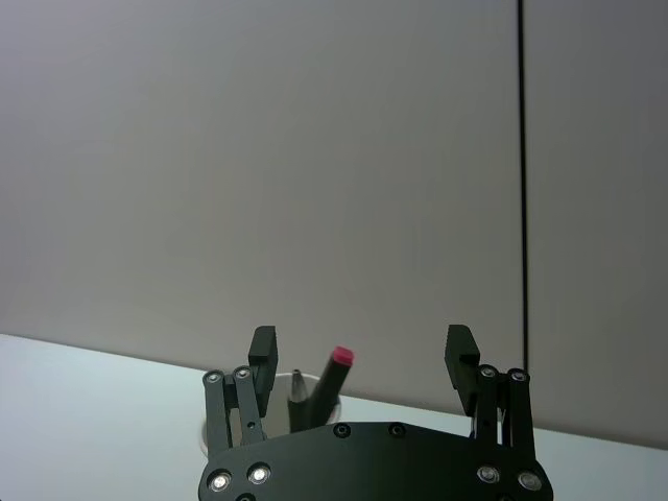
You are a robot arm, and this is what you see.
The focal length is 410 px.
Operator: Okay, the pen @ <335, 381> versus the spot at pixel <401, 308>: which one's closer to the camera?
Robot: the pen @ <335, 381>
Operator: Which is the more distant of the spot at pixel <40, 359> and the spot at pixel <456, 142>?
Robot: the spot at pixel <40, 359>
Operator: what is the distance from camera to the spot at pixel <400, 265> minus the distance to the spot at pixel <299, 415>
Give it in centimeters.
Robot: My estimate is 11.5 centimetres.
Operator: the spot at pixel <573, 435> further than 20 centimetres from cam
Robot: Yes
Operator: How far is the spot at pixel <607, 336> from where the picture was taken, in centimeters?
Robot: 32.4 centimetres, roughly.
